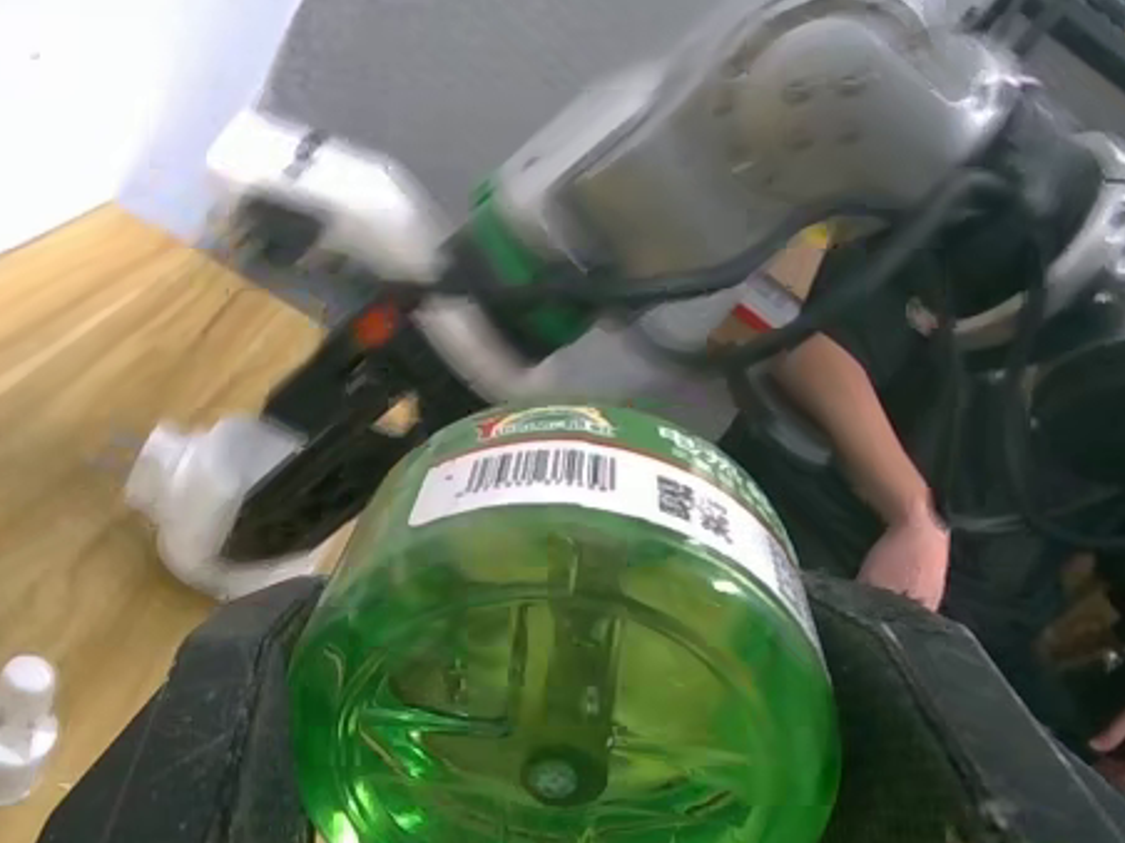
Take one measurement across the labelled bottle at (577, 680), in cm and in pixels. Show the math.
True size ≈ 4.3 cm
Edge pixels: (292, 696), (827, 666)
Size in the image = √((827 - 292)² + (696 - 666)²) = 536 px
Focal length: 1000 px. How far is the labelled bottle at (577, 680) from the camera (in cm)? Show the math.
Distance from the camera = focal length · true size / size in the image = 1000 · 4.3 / 536 = 8.0 cm
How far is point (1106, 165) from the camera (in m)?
0.260
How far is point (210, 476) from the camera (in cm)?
32.6
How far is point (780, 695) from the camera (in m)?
0.076
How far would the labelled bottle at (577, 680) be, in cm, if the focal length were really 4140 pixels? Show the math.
Distance from the camera = focal length · true size / size in the image = 4140 · 4.3 / 536 = 33.2 cm
